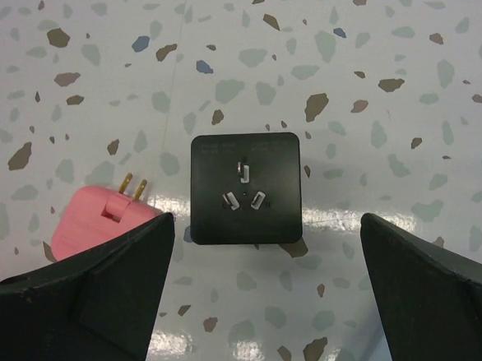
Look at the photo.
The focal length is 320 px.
The correct sideways move for the gripper to line up with the pink plug adapter is to the left.
The photo shows the pink plug adapter, relative to the black plug cube @ (245, 190), on the left.
